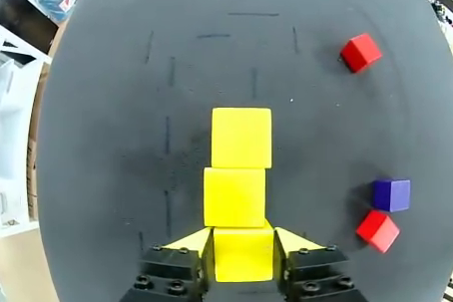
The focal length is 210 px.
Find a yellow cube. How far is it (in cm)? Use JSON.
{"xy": [240, 131], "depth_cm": 10.4}
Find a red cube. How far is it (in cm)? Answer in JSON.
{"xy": [378, 230], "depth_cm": 15.9}
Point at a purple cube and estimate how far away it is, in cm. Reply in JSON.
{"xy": [391, 193], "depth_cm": 16.2}
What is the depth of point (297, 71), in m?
0.200
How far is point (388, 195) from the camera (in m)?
0.166
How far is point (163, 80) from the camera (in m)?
0.197
